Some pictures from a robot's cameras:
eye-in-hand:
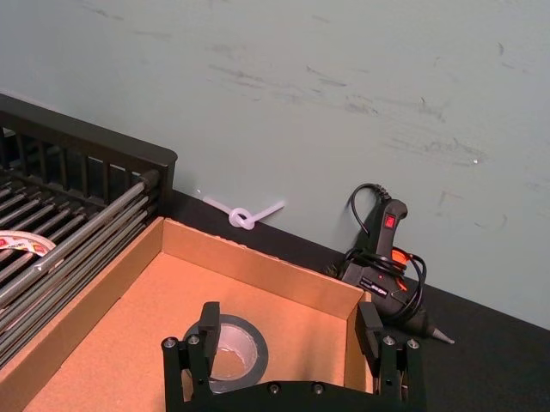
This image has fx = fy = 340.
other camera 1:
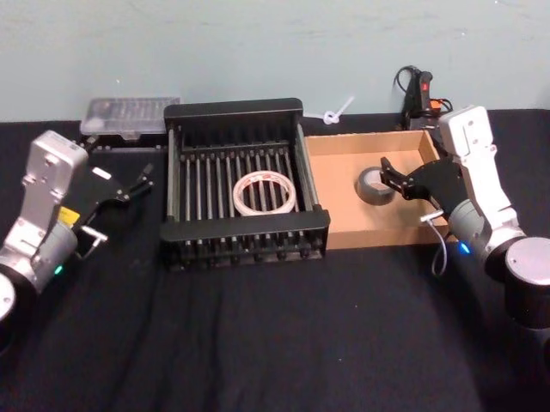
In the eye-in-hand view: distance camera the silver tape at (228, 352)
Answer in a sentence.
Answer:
Looking through the camera, the silver tape at (228, 352) is about 25.6 centimetres away.
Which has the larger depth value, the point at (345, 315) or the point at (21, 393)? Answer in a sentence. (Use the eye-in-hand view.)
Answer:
Between the point at (345, 315) and the point at (21, 393), the greater distance from the camera belongs to the point at (345, 315).
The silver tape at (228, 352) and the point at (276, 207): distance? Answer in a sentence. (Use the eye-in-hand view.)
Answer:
The estimated distance from the point at (276, 207) to the silver tape at (228, 352) is 17.5 centimetres.
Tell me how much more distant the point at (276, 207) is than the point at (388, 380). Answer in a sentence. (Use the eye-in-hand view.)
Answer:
How much farther the point at (276, 207) is than the point at (388, 380) from the camera: 24.4 centimetres.
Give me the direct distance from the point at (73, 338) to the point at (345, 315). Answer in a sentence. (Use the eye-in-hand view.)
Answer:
The segment joining the point at (73, 338) and the point at (345, 315) has a length of 21.6 centimetres.
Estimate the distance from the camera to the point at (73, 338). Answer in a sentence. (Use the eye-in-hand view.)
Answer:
The estimated depth of the point at (73, 338) from the camera is 22.4 centimetres.
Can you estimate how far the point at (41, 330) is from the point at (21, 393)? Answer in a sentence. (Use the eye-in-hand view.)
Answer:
The segment joining the point at (21, 393) and the point at (41, 330) has a length of 3.4 centimetres.
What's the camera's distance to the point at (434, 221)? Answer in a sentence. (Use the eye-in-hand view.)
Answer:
Along the camera's viewing axis, the point at (434, 221) is 34.2 centimetres out.
